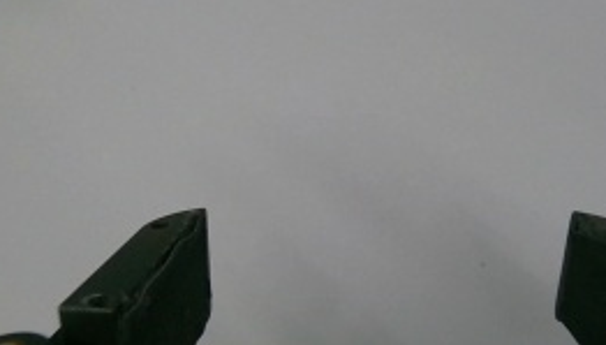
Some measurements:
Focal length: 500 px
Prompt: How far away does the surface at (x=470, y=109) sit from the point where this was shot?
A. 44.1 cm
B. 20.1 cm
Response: B

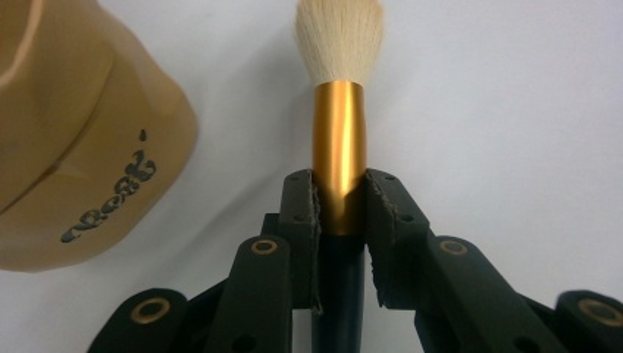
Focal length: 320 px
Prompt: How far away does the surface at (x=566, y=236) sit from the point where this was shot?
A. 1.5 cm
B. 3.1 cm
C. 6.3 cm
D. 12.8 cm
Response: D

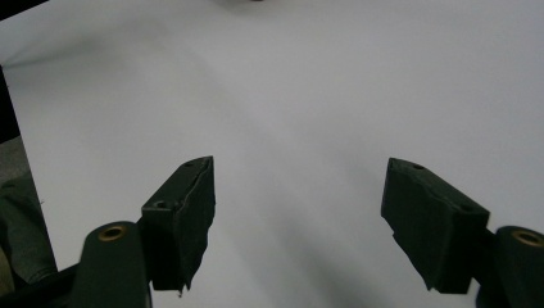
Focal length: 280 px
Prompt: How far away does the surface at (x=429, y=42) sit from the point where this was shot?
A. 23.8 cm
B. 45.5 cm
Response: A

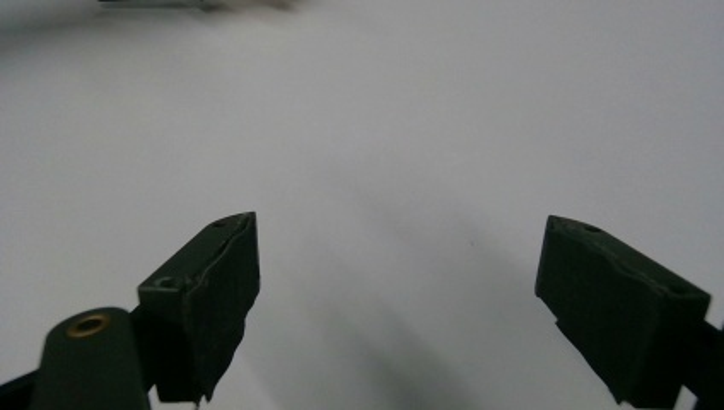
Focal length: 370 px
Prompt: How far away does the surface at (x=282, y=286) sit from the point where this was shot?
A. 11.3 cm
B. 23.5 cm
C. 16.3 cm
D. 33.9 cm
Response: C

